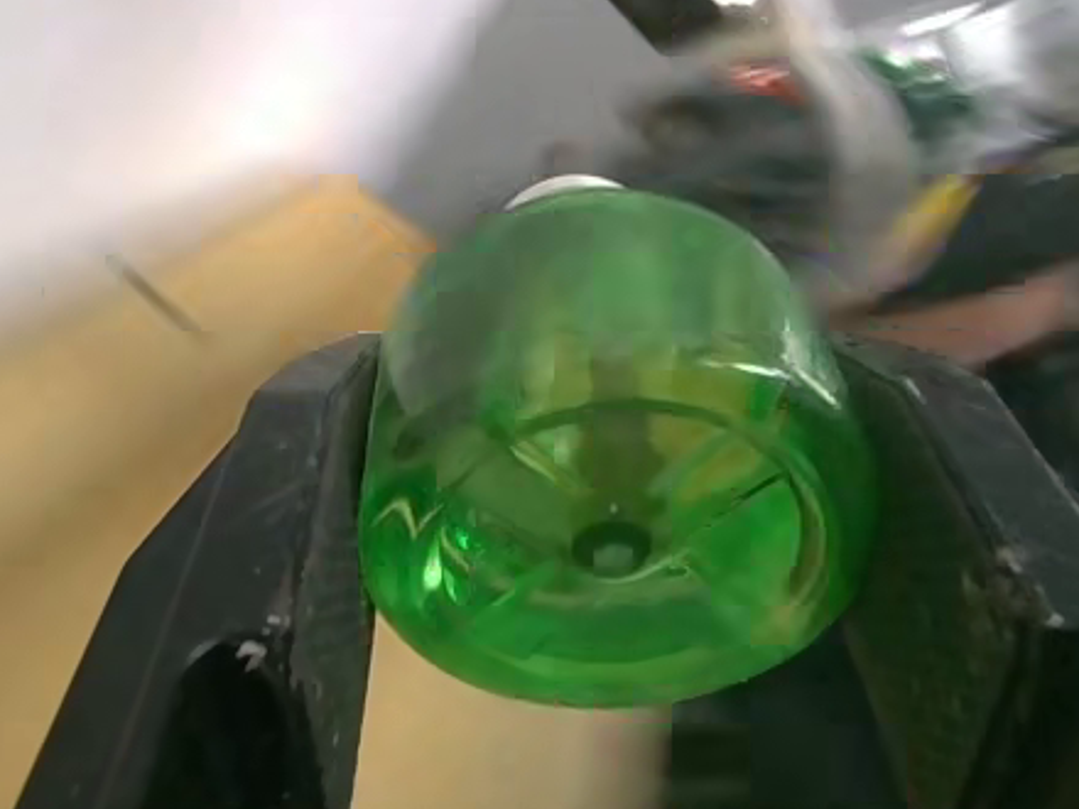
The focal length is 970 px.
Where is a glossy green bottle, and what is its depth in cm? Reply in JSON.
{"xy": [594, 452], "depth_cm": 7.2}
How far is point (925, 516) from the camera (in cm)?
6.9
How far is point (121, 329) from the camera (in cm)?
39.3
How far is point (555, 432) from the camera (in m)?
0.071
